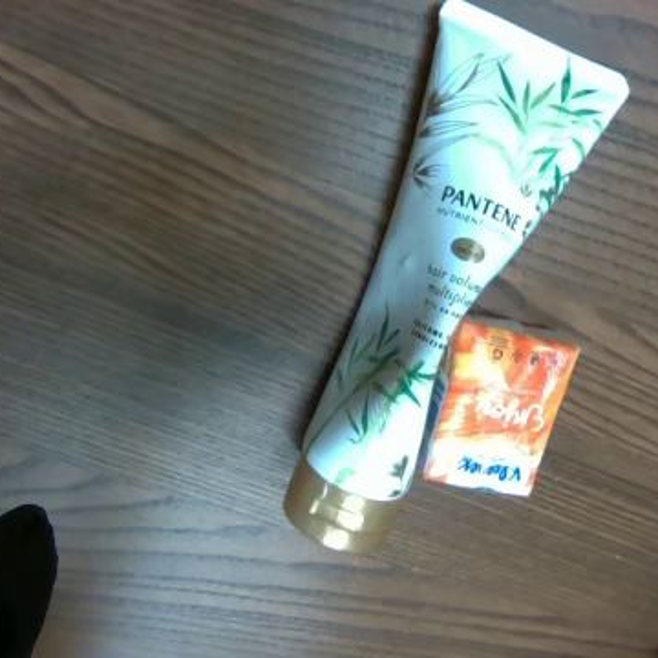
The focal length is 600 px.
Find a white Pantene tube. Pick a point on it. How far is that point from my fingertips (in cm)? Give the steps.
Where the fingertips would meet: pixel (348, 540), depth ≈ 9.5 cm
White Pantene tube: pixel (521, 103), depth ≈ 21.4 cm
Ahead = object depth − fingertip depth = 21.4 − 9.5 = 11.9 cm
Right of the fingertips ≈ 6.1 cm
Down from the fingertips ≈ -11.6 cm
Total distance = √(ahead² + right² + down²) = √(11.9² + 6.1² + (-11.6)²) = 17.7 cm
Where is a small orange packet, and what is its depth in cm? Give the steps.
Location: (509, 364)
Edge pixels: (471, 487), (520, 327)
Span in the image = √((520 − 471)² + (487 − 327)²) = 167 px
Real span ≈ 7.4 cm
Depth = focal length × real span ÷ span in the image = 600 × 7.4 ÷ 167 = 26.6 cm
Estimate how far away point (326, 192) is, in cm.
24.5
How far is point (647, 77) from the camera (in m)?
0.24
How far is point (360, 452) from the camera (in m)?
0.23
